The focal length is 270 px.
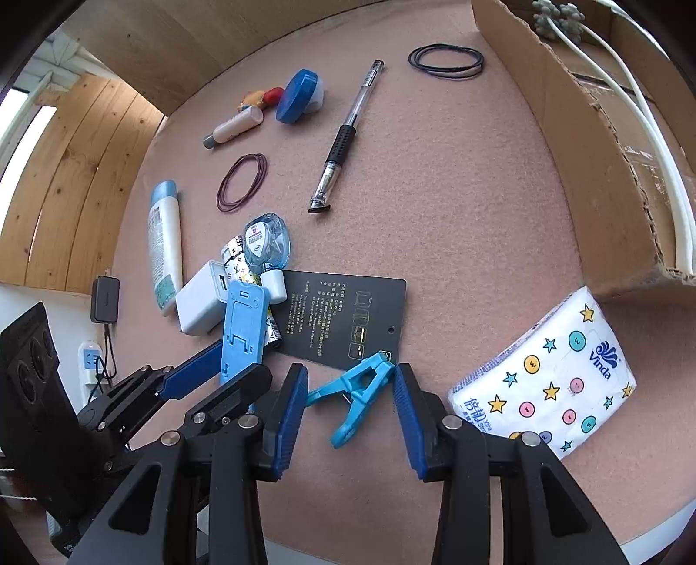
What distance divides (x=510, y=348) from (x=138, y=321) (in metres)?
0.350

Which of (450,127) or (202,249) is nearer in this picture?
(450,127)

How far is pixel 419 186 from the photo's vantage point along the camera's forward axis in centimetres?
13.2

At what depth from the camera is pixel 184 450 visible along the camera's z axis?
6.2 centimetres

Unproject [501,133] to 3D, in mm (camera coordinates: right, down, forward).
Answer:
(89, -98, 115)

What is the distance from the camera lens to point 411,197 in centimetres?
13.4

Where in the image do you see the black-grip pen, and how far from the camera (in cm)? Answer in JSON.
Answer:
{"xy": [343, 144], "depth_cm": 14.5}

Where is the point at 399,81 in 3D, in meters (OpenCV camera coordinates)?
(0.037, -0.162, 0.146)

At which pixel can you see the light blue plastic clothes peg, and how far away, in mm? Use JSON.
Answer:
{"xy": [356, 391], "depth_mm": 121}

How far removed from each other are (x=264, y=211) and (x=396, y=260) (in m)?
0.102

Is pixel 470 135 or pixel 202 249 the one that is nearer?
pixel 470 135

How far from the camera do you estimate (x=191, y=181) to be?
231 millimetres

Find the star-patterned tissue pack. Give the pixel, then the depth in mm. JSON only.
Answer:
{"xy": [548, 383], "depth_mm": 74}

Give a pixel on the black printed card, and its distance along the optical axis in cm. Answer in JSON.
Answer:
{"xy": [343, 313], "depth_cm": 14.0}

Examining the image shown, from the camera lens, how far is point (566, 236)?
0.098 m

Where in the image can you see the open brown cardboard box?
(578, 161)

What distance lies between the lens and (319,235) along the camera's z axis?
0.504 ft

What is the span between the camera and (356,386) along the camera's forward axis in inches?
4.87

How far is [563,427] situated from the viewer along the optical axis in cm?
6.8

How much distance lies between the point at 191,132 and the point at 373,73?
10.49 inches

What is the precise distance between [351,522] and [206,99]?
1.676 ft

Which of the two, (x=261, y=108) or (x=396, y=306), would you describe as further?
(x=261, y=108)
